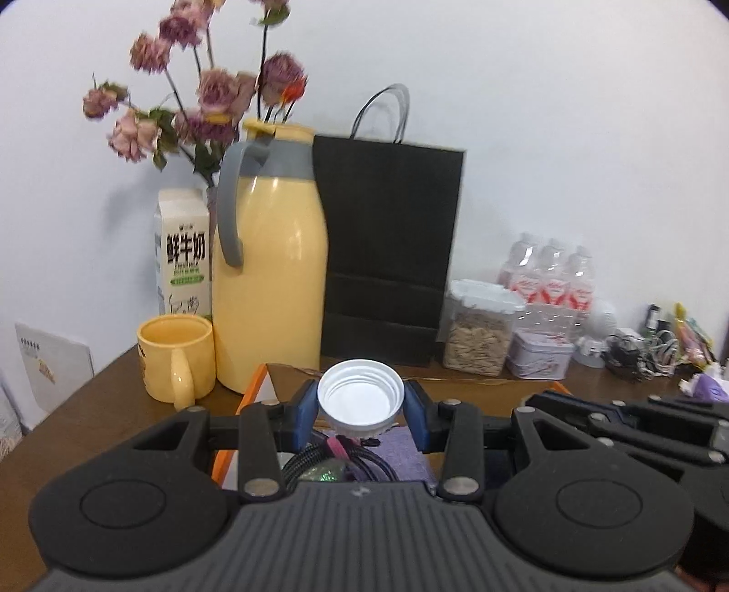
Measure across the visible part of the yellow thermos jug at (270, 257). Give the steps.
Real size ≈ 13.2 cm
Opposite edges: (212, 253), (326, 262)
Apparent size = √((326 - 212)² + (262 - 253)²) = 114 px
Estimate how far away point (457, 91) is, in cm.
49.4
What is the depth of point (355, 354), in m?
0.519
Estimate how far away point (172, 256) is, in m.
0.411
